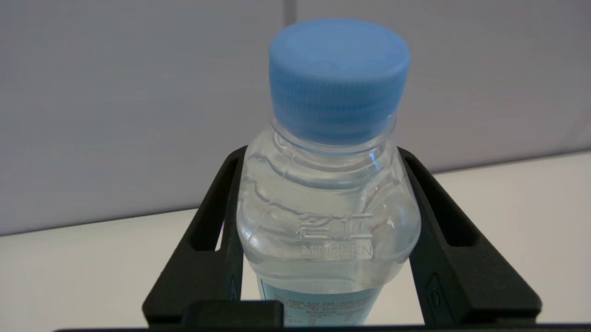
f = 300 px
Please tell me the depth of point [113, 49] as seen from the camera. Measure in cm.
22.9cm.
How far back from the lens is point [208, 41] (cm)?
24.0cm.
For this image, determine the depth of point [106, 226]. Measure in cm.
35.0cm.
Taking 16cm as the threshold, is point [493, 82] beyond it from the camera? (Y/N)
Y.
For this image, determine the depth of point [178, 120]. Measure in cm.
28.3cm.
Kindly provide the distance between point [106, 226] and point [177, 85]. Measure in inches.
8.2in.
